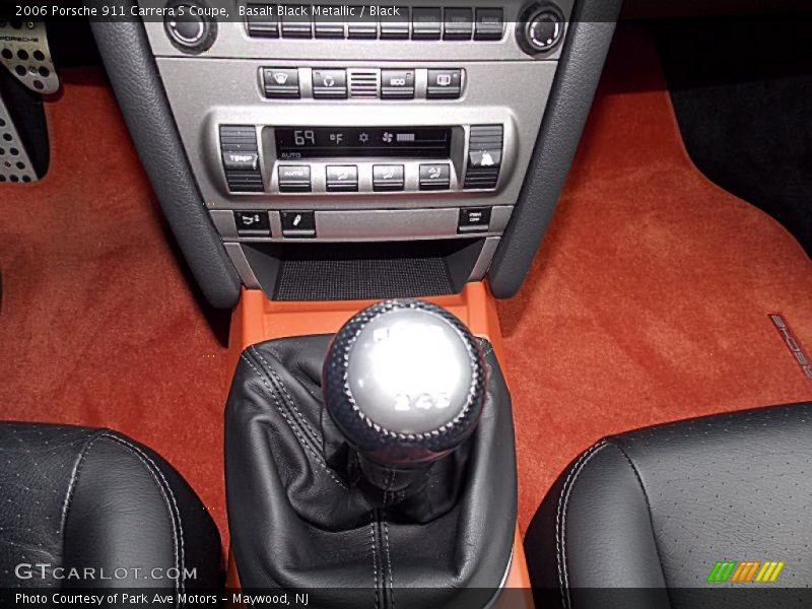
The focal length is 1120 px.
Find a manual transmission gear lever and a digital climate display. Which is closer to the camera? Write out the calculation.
Manual transmission gear lever: pixel (404, 386), depth ≈ 43.1 cm
Digital climate display: pixel (362, 143), depth ≈ 64.3 cm
Depths: 43.1 < 64.3
Closer to the camera: manual transmission gear lever
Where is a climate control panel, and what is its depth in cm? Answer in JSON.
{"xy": [360, 158], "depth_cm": 65.1}
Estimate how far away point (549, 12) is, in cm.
59.6
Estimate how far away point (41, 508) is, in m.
0.596
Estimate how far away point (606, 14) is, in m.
0.595
